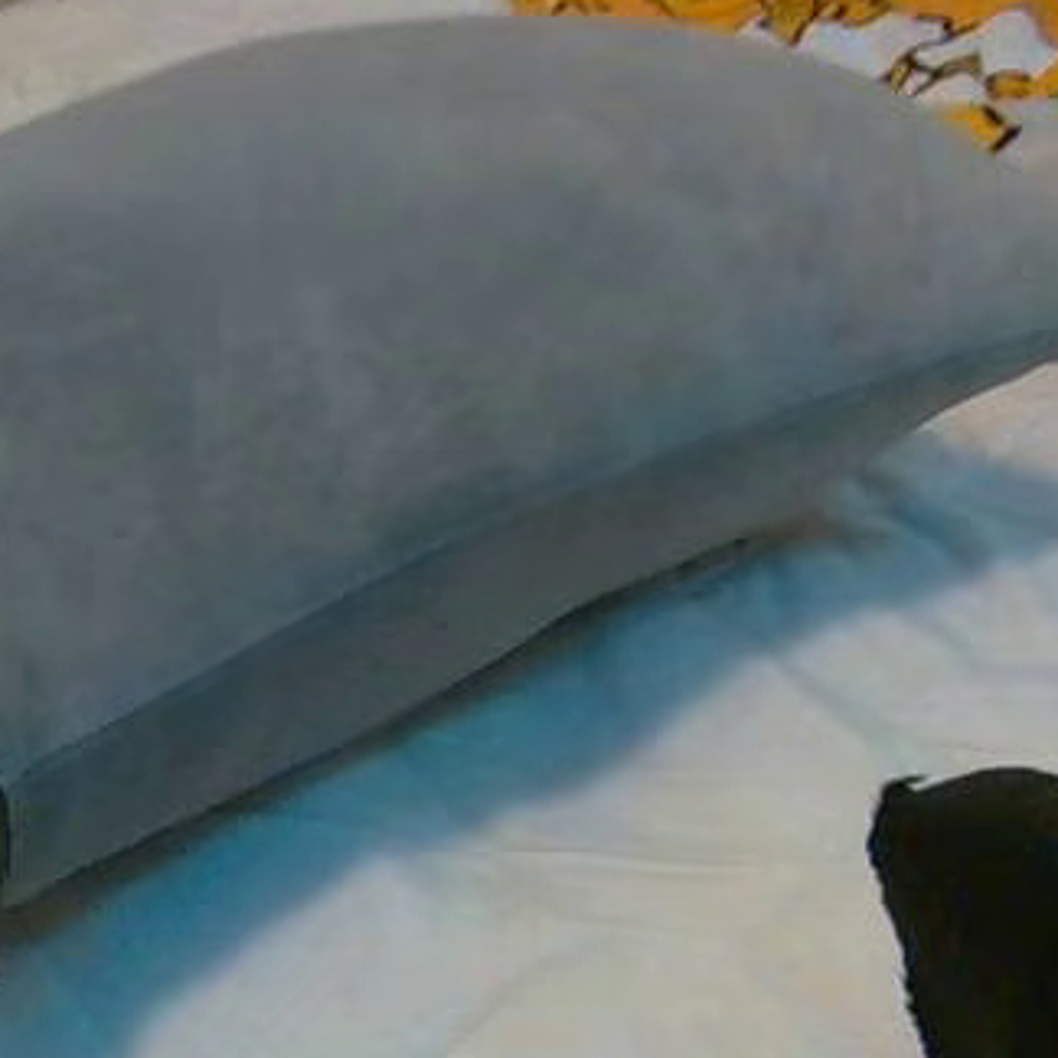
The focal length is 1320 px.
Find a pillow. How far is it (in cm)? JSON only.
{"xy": [200, 416], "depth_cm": 25.5}
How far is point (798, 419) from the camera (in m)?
0.315
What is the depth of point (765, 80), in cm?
33.8
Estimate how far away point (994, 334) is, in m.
0.330
